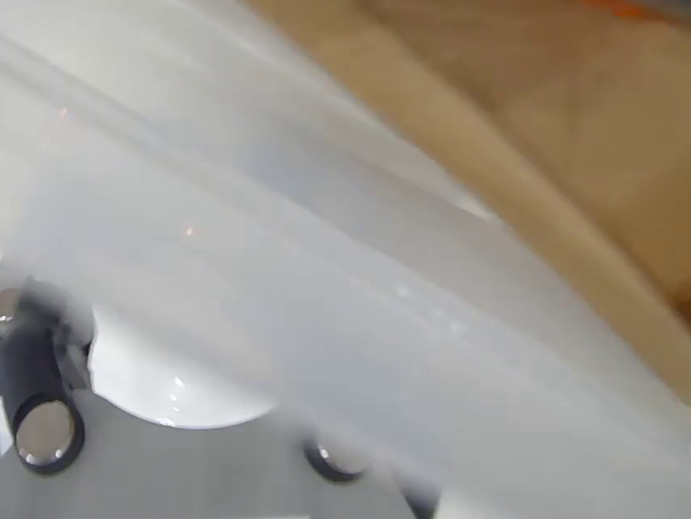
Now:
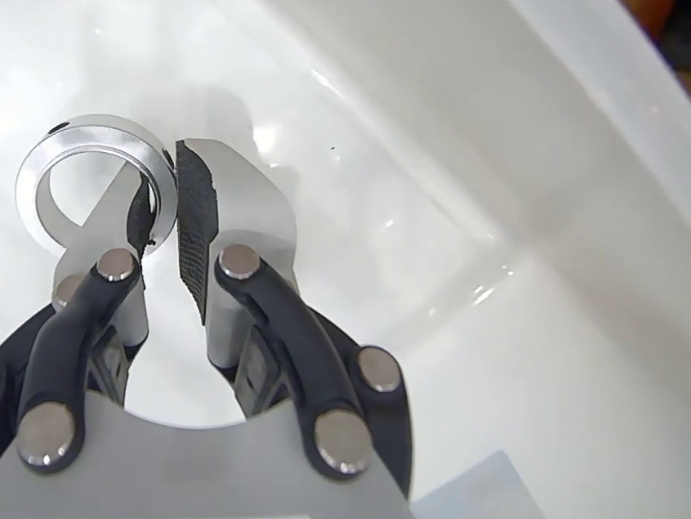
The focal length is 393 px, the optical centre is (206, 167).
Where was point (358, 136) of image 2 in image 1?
[226, 89]
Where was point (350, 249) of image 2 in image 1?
[256, 218]
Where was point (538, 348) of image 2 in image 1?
[526, 318]
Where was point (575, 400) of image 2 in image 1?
[591, 375]
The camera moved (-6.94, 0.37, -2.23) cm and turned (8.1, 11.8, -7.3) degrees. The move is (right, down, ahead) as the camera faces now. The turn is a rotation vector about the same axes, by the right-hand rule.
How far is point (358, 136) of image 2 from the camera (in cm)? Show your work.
In image 1: (226, 89)
Lens distortion: small
Corrected for the turn = (226, 89) rotated by (-8.1, -11.8, 7.3) degrees = (151, 143)
Parallax in x = 151 - 358 = -207 px
Pixels from centre = 151 - 206 = -55 px
Depth = (focal length * move right - pixels from centre * move ahead) / parallax = (393 * (-6.94) - (-55) * (-2.23)) / (-207) = (-2727.42 - 122.65) / (-207) = -2850.07 / (-207) = 13.8 cm
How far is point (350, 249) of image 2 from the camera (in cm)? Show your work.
In image 1: (256, 218)
Lens distortion: small
Corrected for the turn = (256, 218) rotated by (-8.1, -11.8, 7.3) degrees = (164, 277)
Parallax in x = 164 - 350 = -186 px
Pixels from centre = 164 - 206 = -42 px
Depth = (focal length * move right - pixels from centre * move ahead) / parallax = (393 * (-6.94) - (-42) * (-2.23)) / (-186) = (-2727.42 - 93.66) / (-186) = -2821.08 / (-186) = 15.2 cm
